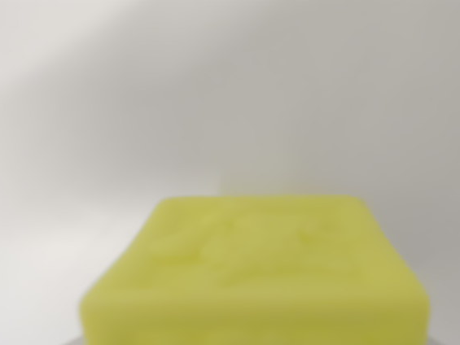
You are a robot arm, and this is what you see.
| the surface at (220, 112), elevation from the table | 0 mm |
